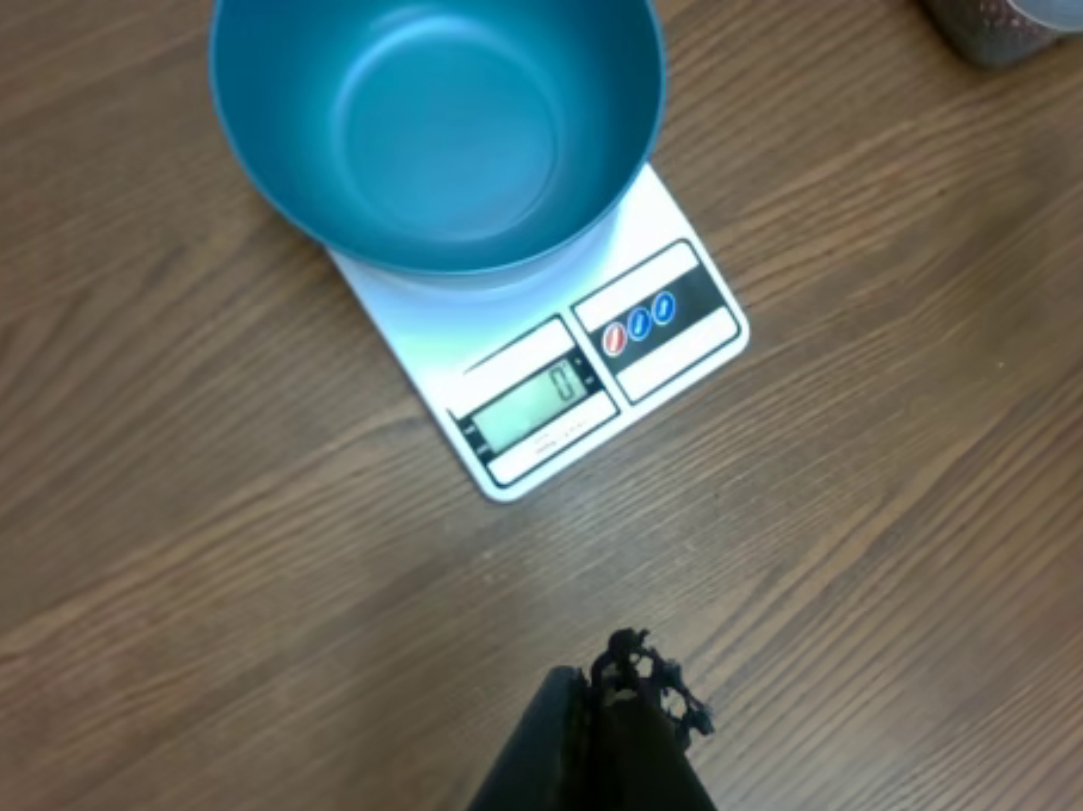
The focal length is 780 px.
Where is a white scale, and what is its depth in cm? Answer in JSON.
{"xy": [547, 349], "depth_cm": 36.1}
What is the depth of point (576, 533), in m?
0.37
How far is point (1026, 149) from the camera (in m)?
0.43
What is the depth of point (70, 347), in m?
0.35
